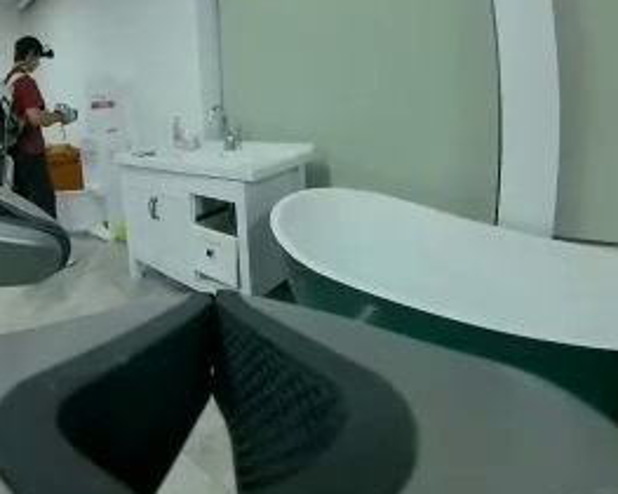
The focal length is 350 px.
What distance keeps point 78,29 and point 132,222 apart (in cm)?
232.8

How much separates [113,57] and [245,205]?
2.092 meters

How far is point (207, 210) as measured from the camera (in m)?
1.635

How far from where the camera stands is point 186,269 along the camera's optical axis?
172.1cm

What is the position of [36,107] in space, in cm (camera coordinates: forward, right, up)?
(159.6, -161.9, 74.2)

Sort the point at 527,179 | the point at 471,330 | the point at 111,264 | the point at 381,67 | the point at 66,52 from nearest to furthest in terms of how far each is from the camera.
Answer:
the point at 471,330, the point at 527,179, the point at 381,67, the point at 111,264, the point at 66,52

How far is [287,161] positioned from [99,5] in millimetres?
2440

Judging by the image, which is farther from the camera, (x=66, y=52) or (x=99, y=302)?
(x=66, y=52)

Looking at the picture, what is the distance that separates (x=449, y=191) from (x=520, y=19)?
749mm

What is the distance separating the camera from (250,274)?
1505mm

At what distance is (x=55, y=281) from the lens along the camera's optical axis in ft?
6.549

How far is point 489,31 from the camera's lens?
120.6 centimetres

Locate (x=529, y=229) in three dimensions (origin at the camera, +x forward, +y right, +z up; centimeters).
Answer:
(131.4, 82.7, 2.3)

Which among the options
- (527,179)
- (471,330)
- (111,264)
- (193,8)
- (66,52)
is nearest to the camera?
(471,330)

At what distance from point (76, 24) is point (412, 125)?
3.282m

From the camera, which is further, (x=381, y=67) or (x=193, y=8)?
(x=193, y=8)

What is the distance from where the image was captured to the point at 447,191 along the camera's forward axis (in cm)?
156.6

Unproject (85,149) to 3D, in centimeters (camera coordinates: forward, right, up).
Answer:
(236.1, -174.7, 68.3)

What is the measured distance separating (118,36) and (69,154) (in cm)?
123.4

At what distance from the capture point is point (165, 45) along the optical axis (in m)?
1.934

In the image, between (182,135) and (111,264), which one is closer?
(182,135)

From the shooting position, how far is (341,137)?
1725 millimetres

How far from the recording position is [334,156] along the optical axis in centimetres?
178.6
